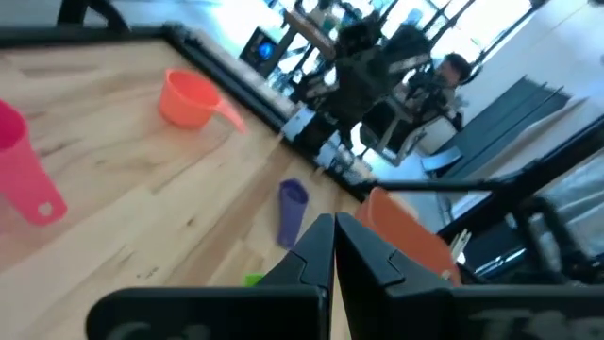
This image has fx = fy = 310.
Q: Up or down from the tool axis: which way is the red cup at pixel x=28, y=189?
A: down
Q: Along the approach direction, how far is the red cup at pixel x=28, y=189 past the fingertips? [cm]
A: 13.6 centimeters
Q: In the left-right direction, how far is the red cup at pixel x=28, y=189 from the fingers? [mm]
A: left by 242 millimeters
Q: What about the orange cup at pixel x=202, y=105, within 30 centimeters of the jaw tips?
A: no
